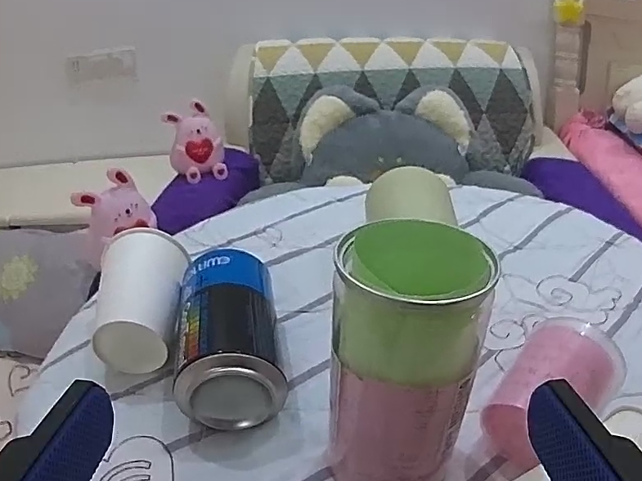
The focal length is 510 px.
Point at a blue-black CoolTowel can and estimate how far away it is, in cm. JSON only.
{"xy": [230, 385], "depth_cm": 25.9}
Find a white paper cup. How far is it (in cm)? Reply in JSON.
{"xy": [144, 263], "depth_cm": 33.5}
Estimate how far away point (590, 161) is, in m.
1.032
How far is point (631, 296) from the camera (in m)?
0.360
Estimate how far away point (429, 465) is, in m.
0.218
